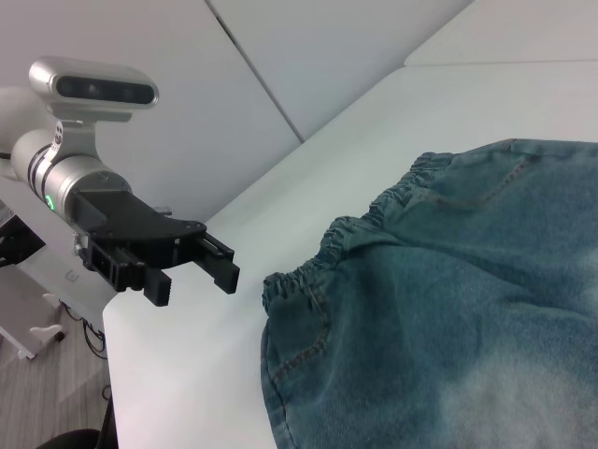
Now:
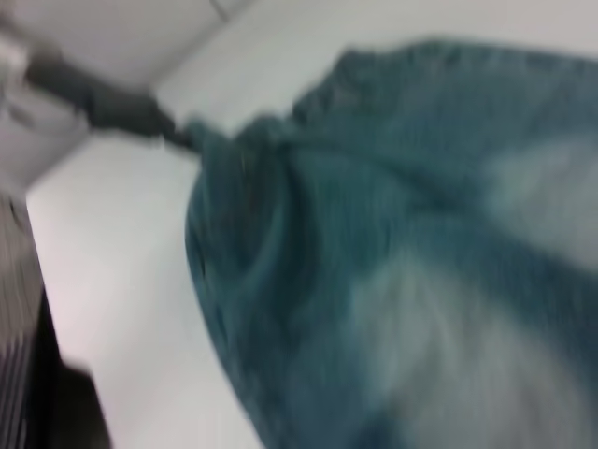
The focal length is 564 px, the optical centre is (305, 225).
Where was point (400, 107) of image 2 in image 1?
[482, 203]
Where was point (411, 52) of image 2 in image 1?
[490, 153]
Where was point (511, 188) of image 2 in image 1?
out of view
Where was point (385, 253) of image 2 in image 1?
[477, 349]
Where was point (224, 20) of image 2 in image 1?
[300, 141]
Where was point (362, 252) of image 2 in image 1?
[449, 349]
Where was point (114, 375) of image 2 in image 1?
out of view
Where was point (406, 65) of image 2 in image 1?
[486, 164]
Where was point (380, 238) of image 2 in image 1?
[470, 333]
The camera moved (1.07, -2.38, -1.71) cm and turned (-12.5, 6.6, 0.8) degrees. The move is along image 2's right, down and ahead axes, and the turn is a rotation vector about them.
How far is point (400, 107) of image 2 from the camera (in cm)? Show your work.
Same point in image 1: (482, 203)
Lens distortion: small
Without the rotation = (482, 203) rotated by (12.5, -6.6, -0.8) degrees = (416, 77)
Shift in y = 77 - 107 = -30 px
Pixels from centre = 77 - 225 = -148 px
Depth = (focal length · move down - pixels from centre · move ahead) / shift = (564 · (-2.38) - (-148) · (-1.71)) / (-30) = (-1342.32 - 253.08) / (-30) = -1595.4 / (-30) = 53.2 cm
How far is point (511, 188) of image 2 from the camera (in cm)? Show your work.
Same point in image 1: out of view, so can't triangulate
Depth ≈ 40.8 cm
